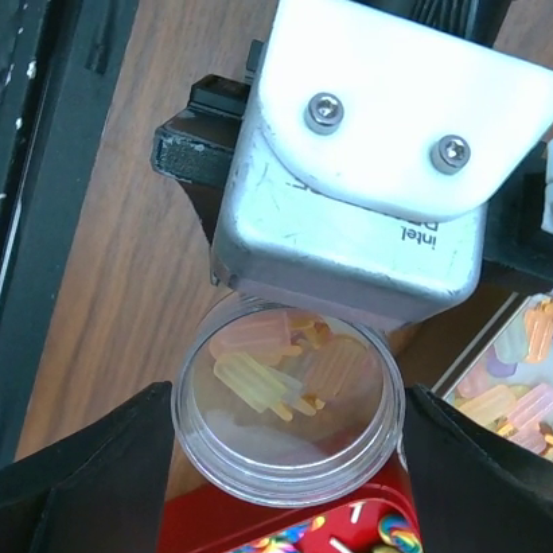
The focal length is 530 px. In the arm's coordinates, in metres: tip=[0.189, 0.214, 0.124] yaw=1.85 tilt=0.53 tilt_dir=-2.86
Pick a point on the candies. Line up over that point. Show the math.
Candies: at (263, 366)
Where the gripper would land: (289, 360)
Offset right in the picture: about -0.009 m
Offset up in the picture: about -0.003 m
Picture right, in the arm's axes = (cos(yaw), sin(yaw)) = (cos(1.85), sin(1.85)) = (-0.276, 0.961)
Picture up, in the arm's axes = (-sin(yaw), cos(yaw)) = (-0.961, -0.276)
Move = offset right * picture right + offset up * picture up = -0.009 * (-0.276, 0.961) + (-0.003) * (-0.961, -0.276) = (0.005, -0.008) m
New position = tip + move = (0.189, 0.214) + (0.005, -0.008) = (0.194, 0.206) m
Distance to move = sqrt(0.005^2 + (-0.008)^2) = 0.009 m
Already lined up (within 0.02 m)? 0.009 < 0.02, so yes
